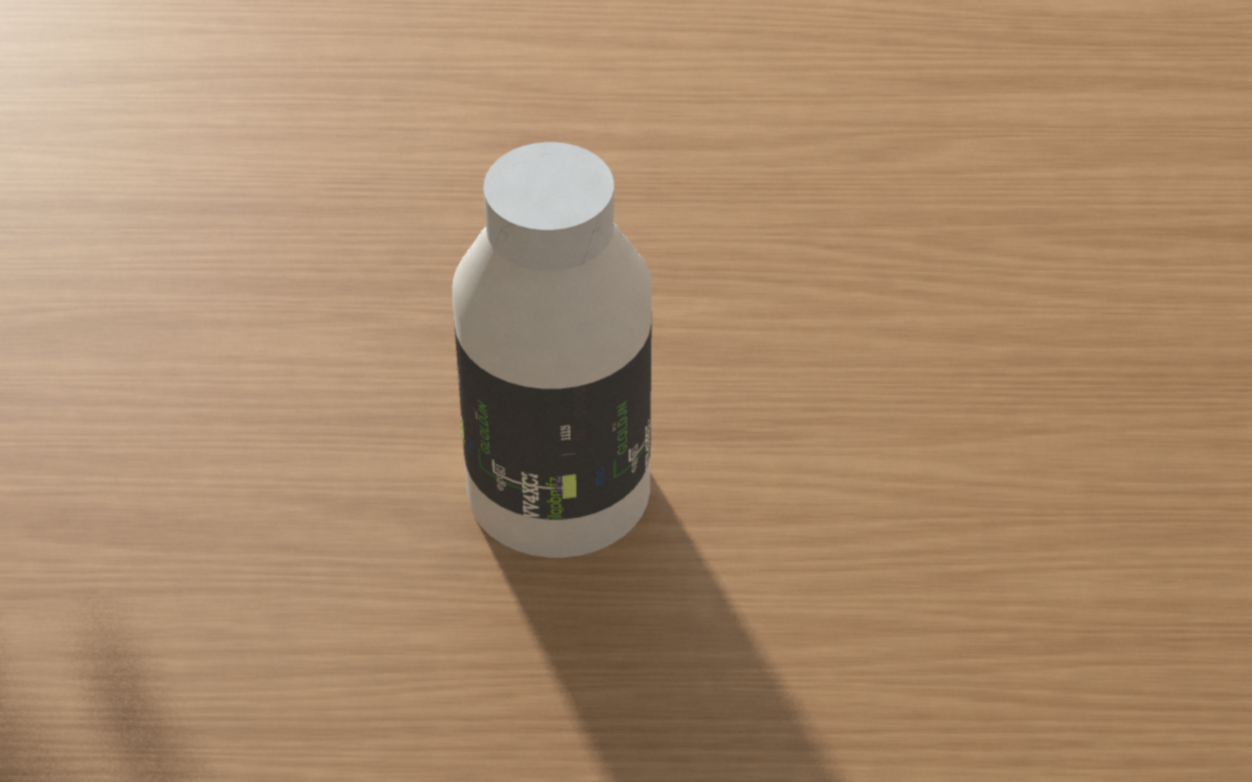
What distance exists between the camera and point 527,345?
0.574 metres

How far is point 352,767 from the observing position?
0.584 metres

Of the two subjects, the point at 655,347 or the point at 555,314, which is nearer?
the point at 555,314

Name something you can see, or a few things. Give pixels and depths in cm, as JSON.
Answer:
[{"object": "bottle", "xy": [554, 358], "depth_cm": 57.4}]

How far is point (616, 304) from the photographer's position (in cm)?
57.6

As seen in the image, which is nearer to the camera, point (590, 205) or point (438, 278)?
point (590, 205)

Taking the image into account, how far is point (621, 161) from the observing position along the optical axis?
73.1 cm

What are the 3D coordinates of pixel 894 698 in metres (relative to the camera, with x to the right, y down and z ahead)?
(0.065, 0.075, 0.598)

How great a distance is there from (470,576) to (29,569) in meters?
0.112

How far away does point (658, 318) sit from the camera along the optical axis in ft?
2.252

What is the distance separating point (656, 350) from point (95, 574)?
0.536 ft

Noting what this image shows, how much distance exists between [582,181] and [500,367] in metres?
0.049

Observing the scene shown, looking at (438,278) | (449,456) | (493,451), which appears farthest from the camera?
(438,278)

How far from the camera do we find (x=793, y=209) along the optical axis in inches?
28.23

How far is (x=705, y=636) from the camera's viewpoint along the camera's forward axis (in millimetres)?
610

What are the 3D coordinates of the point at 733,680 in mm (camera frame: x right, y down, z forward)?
(26, 71, 601)

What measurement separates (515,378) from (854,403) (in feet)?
0.396

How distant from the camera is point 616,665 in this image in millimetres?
605
